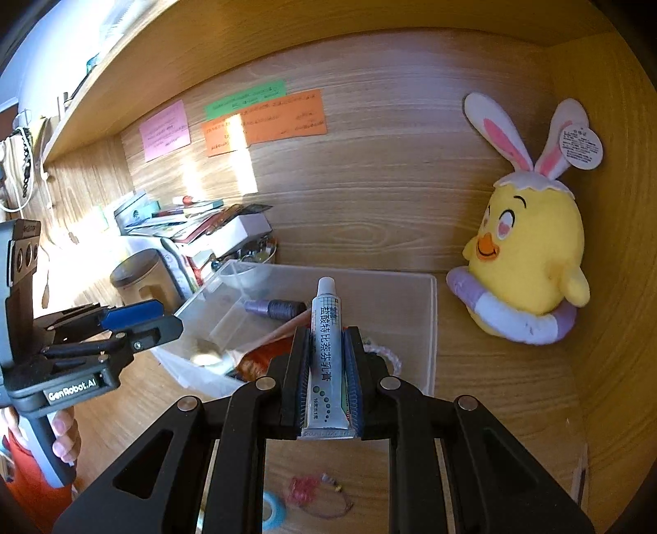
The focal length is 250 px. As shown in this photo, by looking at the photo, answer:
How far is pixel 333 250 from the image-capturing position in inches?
15.76

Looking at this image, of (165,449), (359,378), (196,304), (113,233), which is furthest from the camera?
(113,233)

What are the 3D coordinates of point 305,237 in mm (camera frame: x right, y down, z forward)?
(-30, -55, 403)

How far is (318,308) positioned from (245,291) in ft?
0.83

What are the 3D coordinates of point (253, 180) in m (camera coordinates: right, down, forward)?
(-0.111, -0.145, 0.372)

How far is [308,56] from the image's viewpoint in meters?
0.24

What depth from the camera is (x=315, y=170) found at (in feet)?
1.11

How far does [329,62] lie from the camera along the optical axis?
0.789 ft

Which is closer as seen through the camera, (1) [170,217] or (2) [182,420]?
(2) [182,420]

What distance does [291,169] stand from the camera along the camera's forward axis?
34.6cm

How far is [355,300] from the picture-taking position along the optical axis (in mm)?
289

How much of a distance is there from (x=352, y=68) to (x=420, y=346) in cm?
34.3

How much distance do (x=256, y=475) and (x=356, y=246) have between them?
14.10 inches

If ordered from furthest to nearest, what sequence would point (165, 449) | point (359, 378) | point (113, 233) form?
point (113, 233)
point (359, 378)
point (165, 449)

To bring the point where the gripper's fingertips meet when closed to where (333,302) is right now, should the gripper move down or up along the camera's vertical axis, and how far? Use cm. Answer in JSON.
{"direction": "up", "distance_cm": 2.1}

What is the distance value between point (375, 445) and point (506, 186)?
0.27m

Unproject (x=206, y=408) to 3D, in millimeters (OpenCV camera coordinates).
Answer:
(-40, 46, 71)

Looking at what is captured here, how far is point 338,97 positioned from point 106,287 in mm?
569

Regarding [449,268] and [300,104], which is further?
[449,268]

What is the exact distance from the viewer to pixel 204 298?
28.2 centimetres

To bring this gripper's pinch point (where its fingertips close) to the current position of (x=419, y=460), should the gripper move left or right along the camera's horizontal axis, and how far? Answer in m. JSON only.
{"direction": "right", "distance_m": 0.022}

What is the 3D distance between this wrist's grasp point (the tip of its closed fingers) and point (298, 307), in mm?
178

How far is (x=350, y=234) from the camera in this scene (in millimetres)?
378

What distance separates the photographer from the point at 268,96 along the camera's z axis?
0.29m

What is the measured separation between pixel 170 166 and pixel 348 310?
0.42m

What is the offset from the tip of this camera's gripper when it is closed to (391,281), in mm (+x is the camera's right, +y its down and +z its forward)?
(69, -27, 129)

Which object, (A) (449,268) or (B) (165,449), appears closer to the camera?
(B) (165,449)
